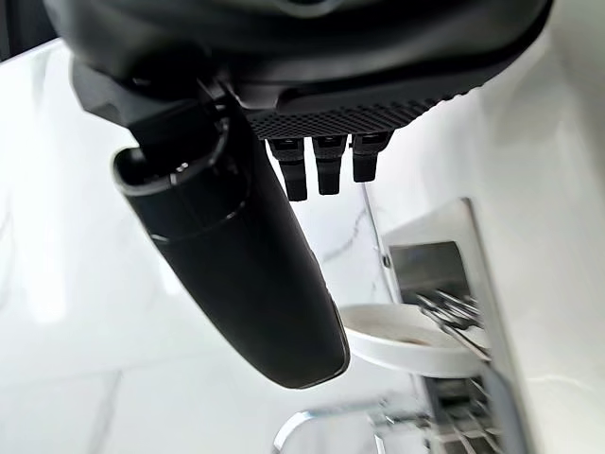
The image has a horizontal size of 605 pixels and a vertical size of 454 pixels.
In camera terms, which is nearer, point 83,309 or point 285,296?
point 285,296

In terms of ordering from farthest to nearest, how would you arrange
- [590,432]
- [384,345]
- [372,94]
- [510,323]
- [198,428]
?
[198,428] → [384,345] → [510,323] → [590,432] → [372,94]

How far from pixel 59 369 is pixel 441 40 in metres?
0.975

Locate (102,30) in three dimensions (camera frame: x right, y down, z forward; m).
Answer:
(-0.028, -0.030, 0.041)

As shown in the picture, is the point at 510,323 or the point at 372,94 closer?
the point at 372,94

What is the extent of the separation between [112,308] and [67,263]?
17.3 centimetres

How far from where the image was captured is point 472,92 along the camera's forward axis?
0.163m

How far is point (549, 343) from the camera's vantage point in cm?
14.5

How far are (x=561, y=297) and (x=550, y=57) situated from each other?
100 mm

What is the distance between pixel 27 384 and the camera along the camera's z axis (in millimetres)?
724

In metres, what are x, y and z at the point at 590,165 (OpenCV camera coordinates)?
(0.098, -0.023, 0.095)

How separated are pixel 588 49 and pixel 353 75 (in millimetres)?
97

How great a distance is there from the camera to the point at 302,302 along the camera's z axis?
0.237 feet

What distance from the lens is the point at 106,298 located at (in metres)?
0.693

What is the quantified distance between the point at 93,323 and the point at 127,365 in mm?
134

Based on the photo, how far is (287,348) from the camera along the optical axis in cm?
7.8

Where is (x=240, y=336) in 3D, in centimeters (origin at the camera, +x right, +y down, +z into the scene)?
(-1.5, 2.6, 7.3)

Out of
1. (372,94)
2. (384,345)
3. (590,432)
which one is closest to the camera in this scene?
(372,94)

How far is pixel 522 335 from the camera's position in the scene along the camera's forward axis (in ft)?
0.551

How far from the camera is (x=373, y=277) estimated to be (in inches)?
24.24

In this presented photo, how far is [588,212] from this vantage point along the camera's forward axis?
101mm

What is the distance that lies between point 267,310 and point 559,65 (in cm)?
12.8

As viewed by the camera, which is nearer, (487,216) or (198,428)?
(487,216)
